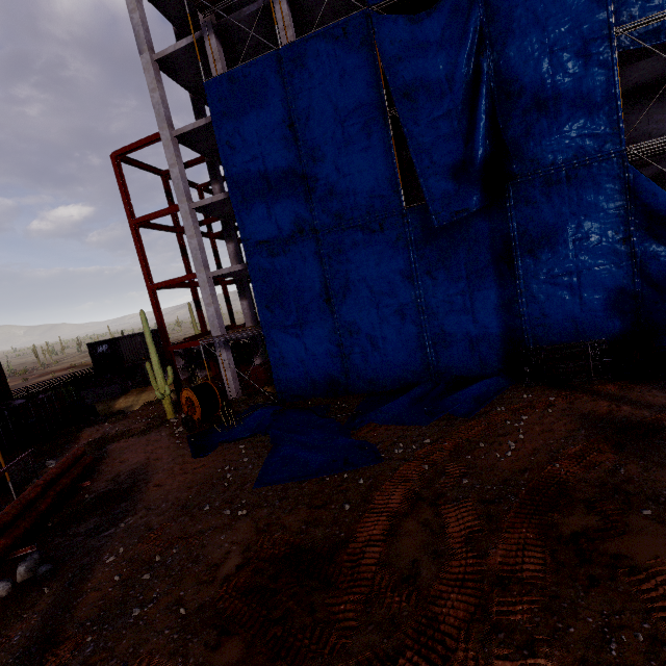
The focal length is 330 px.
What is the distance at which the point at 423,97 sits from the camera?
13250 mm

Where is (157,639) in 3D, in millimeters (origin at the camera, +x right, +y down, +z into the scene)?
(-3077, 5378, 5844)

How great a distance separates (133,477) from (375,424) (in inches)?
365

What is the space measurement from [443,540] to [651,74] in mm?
20893

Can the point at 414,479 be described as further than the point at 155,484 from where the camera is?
No

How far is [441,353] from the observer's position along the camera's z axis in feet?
49.5

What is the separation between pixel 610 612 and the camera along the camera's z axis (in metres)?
4.74

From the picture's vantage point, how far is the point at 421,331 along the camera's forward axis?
15141 millimetres

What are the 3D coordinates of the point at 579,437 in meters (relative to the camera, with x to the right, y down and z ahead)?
(6.68, 2.84, 9.04)

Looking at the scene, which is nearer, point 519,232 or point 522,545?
point 522,545

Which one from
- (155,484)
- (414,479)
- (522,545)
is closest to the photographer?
(522,545)

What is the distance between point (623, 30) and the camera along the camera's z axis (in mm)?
11758

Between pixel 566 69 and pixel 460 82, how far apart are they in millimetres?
3685

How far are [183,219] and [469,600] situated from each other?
67.9 ft

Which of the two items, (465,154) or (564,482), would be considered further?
(465,154)

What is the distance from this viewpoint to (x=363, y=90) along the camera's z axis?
14.0m

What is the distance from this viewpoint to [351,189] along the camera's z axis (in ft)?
48.7

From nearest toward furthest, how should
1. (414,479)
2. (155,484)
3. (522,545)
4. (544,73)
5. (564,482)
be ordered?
(522,545)
(564,482)
(414,479)
(155,484)
(544,73)

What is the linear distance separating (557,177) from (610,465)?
1062 centimetres

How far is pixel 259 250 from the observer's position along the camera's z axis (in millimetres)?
16469

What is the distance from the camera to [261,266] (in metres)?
16.6

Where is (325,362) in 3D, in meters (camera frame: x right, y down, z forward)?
(-0.39, 1.48, 16.62)

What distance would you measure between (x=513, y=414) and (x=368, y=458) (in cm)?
511
